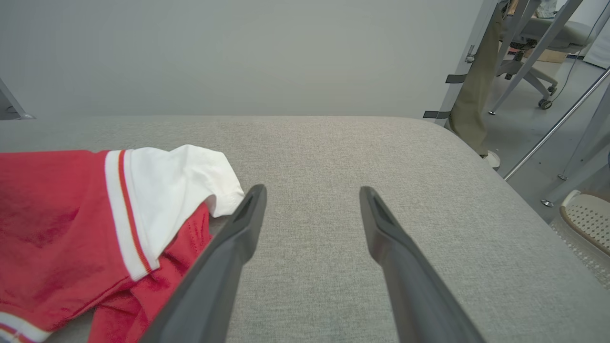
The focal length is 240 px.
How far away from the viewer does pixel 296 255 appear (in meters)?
0.195

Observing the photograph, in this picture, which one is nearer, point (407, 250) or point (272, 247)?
point (407, 250)

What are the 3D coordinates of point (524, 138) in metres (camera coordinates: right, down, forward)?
(1.158, -0.169, 1.188)

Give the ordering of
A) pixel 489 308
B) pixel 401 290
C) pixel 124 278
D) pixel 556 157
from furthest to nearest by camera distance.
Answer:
pixel 556 157, pixel 489 308, pixel 124 278, pixel 401 290

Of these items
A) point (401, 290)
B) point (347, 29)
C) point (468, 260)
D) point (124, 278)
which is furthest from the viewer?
point (347, 29)

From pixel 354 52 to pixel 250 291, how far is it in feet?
1.686

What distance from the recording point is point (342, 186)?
264 mm

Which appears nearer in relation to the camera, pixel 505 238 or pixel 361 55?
pixel 505 238

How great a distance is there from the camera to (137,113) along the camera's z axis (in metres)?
0.628

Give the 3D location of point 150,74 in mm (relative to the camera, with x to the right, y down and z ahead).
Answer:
(-375, -234, 560)

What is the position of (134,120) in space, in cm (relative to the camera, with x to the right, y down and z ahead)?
(-27.8, -8.1, 37.6)

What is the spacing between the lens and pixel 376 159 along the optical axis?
0.308m

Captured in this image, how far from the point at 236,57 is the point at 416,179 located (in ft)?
1.529

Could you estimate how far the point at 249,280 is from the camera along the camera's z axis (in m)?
0.178

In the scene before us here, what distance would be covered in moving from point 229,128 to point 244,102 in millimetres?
262

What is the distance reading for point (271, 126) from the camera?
37.8 cm

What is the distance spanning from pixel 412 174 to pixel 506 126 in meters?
1.450

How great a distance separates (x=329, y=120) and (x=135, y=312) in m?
0.350

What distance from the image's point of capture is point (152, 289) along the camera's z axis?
6.00 inches

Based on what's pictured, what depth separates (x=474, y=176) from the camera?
30.2 centimetres

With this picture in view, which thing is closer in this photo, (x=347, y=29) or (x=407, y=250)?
(x=407, y=250)

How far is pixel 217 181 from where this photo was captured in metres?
0.215

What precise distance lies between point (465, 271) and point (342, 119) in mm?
289
